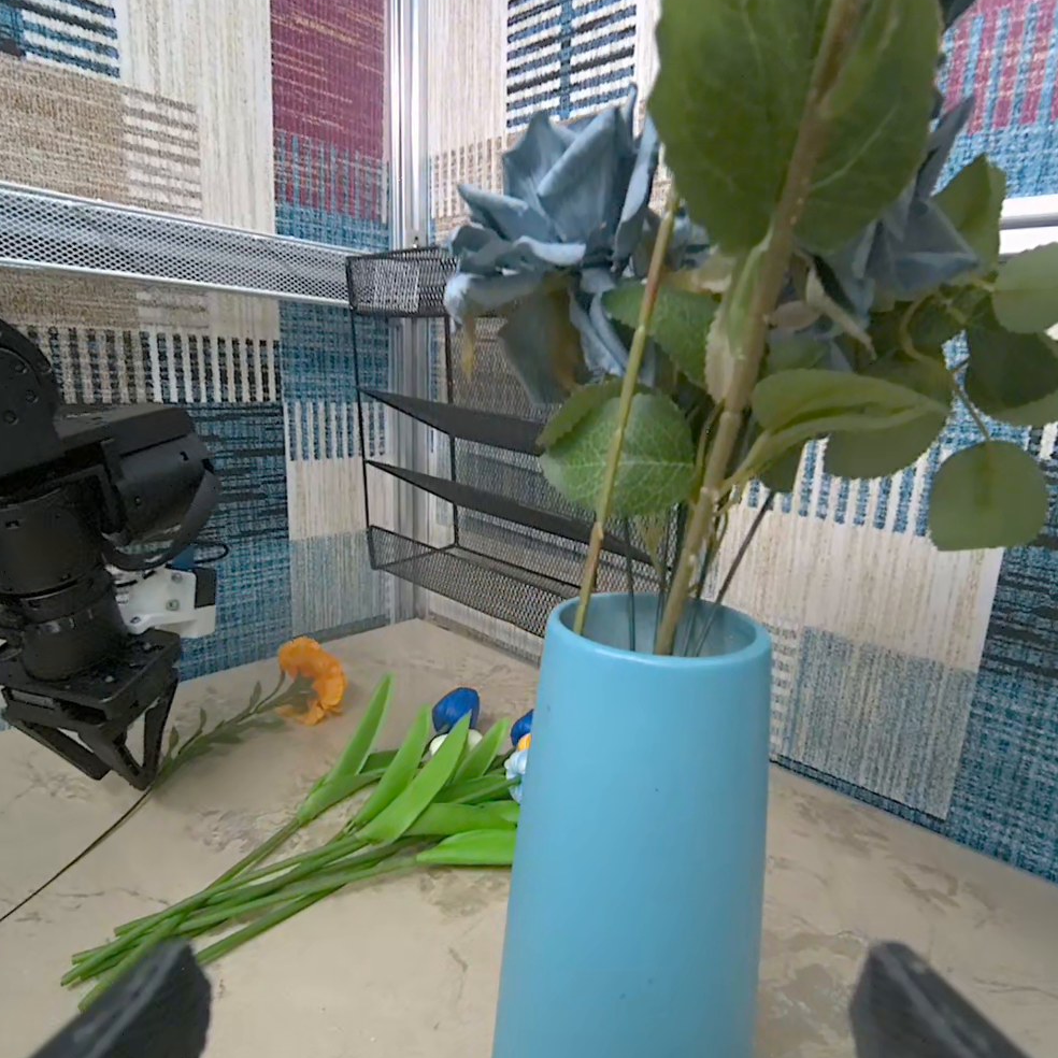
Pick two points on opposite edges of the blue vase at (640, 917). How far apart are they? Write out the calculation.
Actual size ≈ 8.1 cm
Edge pixels: (509, 909), (760, 925)
Size in the image = sqrt((760 - 509)^2 + (925 - 909)^2) = 252 px
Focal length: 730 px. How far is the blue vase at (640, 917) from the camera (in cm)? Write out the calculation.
Depth = focal length * actual size / size in the image = 730 * 8.1 / 252 = 23.5 cm
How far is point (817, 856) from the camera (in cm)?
48.6
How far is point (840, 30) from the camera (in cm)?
12.1
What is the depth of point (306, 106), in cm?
75.2
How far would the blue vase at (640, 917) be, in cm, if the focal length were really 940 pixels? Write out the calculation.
Depth = focal length * actual size / size in the image = 940 * 8.1 / 252 = 30.2 cm
